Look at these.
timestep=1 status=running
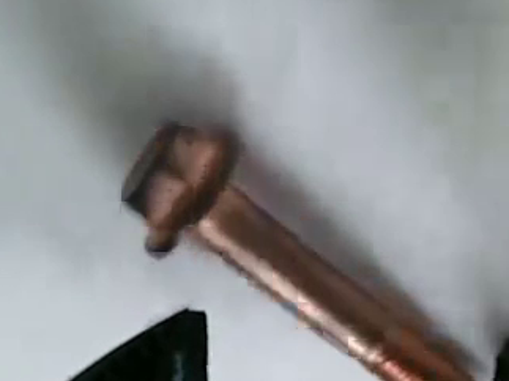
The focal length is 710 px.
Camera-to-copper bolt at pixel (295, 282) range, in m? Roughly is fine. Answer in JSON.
{"result_m": 0.12}
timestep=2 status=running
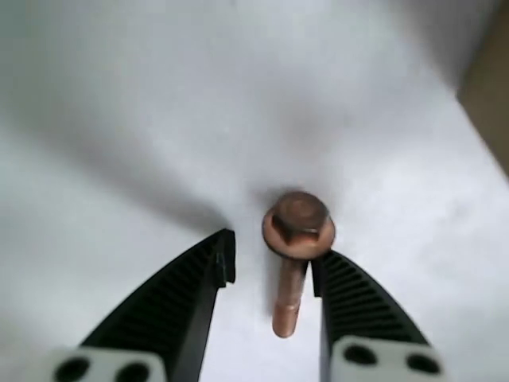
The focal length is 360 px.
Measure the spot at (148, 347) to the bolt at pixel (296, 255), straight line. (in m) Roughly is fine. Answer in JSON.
{"result_m": 0.05}
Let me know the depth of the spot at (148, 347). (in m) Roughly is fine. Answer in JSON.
{"result_m": 0.08}
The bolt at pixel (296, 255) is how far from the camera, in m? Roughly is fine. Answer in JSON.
{"result_m": 0.11}
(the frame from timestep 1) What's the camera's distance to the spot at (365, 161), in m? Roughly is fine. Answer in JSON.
{"result_m": 0.10}
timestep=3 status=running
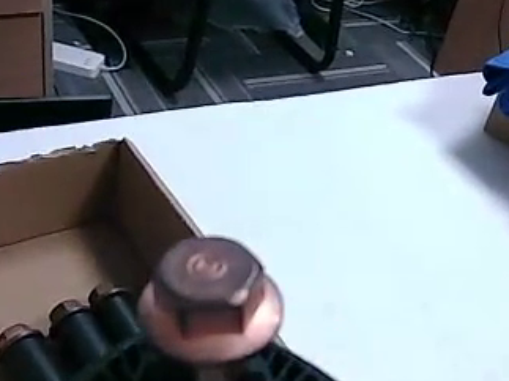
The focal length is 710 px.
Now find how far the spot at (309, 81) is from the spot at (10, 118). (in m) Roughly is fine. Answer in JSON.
{"result_m": 0.87}
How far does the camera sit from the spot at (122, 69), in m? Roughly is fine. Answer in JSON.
{"result_m": 1.52}
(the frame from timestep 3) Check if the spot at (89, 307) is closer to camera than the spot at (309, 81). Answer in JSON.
{"result": true}
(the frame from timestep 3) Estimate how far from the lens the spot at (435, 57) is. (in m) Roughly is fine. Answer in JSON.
{"result_m": 1.84}
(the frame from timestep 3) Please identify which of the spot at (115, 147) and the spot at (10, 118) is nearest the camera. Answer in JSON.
{"result": "spot at (115, 147)"}
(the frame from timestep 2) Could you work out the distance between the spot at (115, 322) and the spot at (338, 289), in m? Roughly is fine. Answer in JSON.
{"result_m": 0.06}
